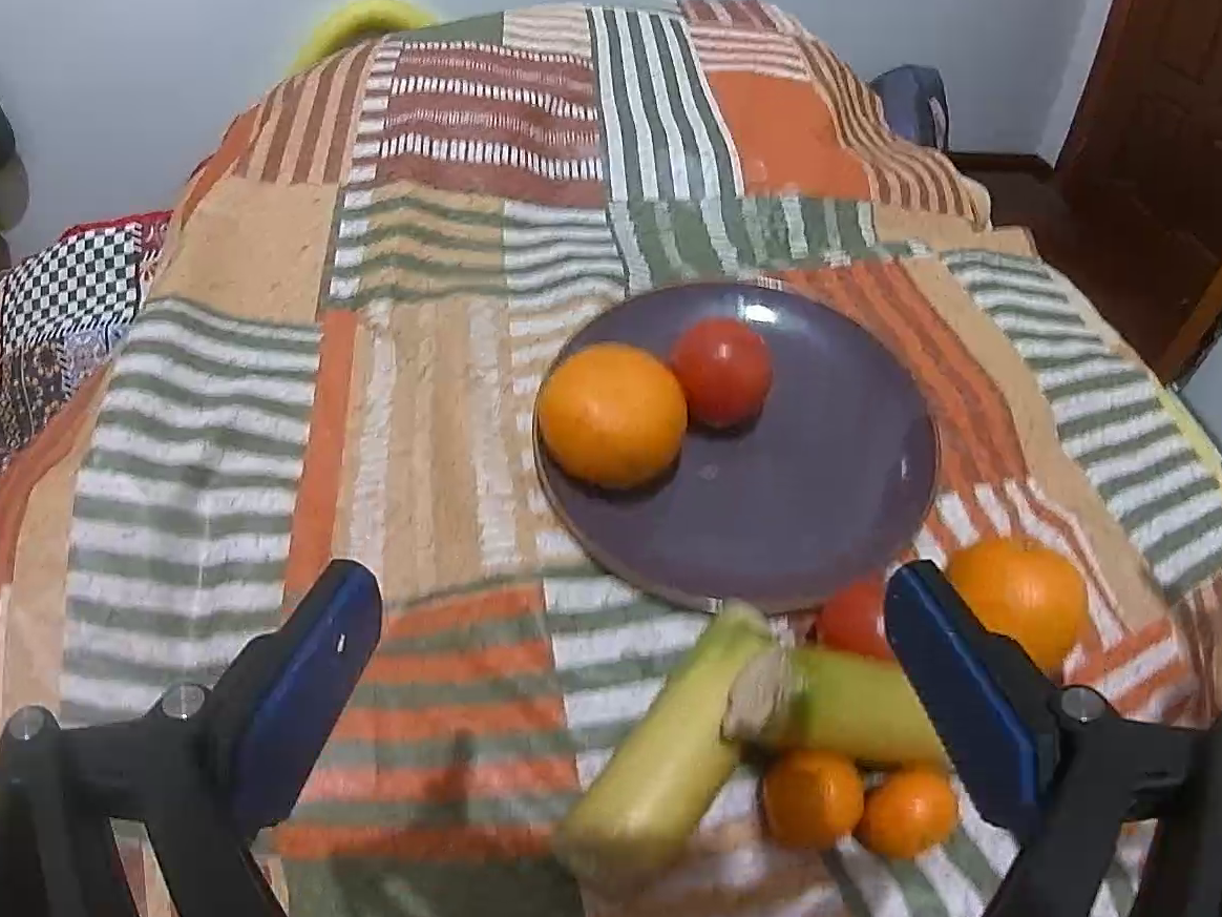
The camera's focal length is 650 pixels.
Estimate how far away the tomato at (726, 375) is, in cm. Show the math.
Physical size: about 5.5 cm
Opposite edges: (704, 318), (746, 427)
Size in pixels = sqrt((746 - 704)^2 + (427 - 318)^2) = 117 px
Depth = focal length * physical size / size in pixels = 650 * 5.5 / 117 = 30.6 cm
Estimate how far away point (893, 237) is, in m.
0.499
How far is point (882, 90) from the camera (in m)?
1.357
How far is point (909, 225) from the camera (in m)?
0.510
